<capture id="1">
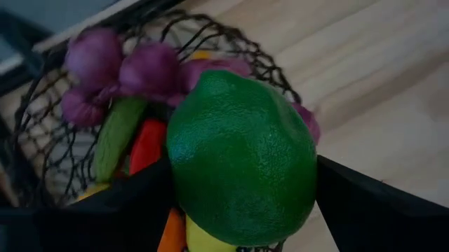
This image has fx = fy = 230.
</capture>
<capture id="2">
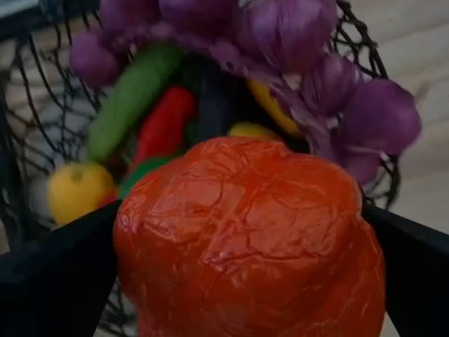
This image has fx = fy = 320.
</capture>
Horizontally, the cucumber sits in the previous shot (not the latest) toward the left.
